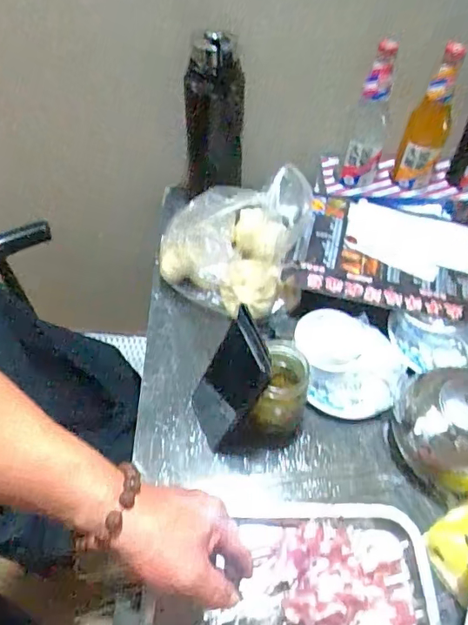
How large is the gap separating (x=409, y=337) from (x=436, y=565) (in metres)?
0.269

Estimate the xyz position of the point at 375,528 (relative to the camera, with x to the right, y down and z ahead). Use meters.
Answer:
(0.149, 0.228, 0.524)

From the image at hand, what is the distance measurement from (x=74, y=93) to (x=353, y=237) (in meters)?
0.441

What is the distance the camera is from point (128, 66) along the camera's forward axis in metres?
0.649

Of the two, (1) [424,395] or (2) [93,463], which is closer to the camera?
(2) [93,463]

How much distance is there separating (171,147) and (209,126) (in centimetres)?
8.3

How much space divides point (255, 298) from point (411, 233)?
252mm

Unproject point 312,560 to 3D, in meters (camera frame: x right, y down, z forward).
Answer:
(0.076, 0.238, 0.478)

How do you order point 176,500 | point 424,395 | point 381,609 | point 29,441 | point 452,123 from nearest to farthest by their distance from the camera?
point 29,441 < point 176,500 < point 381,609 < point 424,395 < point 452,123

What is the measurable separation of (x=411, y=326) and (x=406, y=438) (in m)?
0.151

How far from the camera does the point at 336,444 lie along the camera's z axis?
592mm

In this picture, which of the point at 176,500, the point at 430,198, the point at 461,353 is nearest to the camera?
the point at 176,500

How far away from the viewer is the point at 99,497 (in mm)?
348

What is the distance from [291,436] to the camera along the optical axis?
597 mm

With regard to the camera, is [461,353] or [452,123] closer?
[461,353]

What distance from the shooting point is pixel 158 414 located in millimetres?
604

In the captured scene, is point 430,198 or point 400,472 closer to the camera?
point 400,472

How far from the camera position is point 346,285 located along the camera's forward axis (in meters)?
0.652

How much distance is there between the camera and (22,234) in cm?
81.5

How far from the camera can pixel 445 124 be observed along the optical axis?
72.6cm

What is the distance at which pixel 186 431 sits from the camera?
598 mm

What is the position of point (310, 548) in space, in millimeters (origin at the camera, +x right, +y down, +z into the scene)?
(74, 230, 483)

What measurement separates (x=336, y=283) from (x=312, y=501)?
0.271 m
